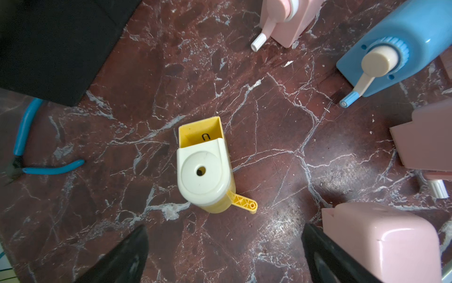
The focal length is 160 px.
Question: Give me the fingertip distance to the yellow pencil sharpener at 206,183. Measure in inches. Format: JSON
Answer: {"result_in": 1.6}

